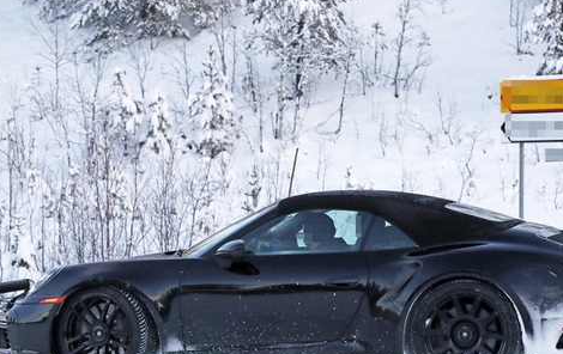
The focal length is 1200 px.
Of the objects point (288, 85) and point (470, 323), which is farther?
point (288, 85)

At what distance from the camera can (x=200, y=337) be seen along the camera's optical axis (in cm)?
784

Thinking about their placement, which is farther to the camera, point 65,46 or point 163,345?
point 65,46

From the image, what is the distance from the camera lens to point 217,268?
7.90 meters

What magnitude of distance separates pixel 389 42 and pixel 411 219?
2381 cm

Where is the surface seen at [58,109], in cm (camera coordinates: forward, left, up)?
(2867, 532, 161)

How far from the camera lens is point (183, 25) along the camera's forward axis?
34.4m

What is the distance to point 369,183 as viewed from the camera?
76.1 feet

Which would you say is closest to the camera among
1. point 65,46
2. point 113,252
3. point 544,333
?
point 544,333

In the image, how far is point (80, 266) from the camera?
324 inches

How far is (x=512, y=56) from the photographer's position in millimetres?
30144

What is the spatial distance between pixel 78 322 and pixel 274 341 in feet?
4.60

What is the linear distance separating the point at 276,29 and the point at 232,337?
71.5 feet

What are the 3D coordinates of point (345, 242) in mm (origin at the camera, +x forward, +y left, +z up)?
(7831, -419, -427)

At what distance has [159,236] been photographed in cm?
1649

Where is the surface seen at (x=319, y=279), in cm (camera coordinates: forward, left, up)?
(765, -24, -65)

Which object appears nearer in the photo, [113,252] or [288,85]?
[113,252]

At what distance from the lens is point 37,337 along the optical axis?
8.20 meters

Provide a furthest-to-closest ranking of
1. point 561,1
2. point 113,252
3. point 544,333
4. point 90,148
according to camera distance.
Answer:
1. point 561,1
2. point 90,148
3. point 113,252
4. point 544,333

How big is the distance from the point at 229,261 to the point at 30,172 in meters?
14.6

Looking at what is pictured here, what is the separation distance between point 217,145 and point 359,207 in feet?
60.8

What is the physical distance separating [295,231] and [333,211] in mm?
288

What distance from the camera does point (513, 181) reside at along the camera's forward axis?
23.8 meters
